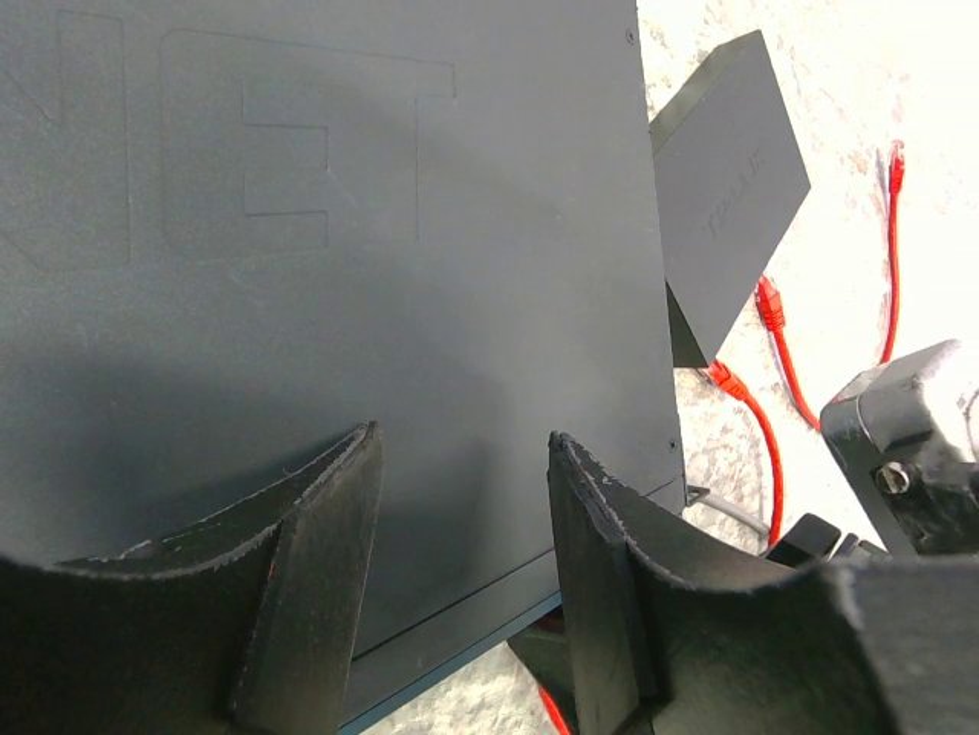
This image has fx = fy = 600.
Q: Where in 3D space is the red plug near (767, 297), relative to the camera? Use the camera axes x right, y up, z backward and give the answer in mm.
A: (171, 45, -364)
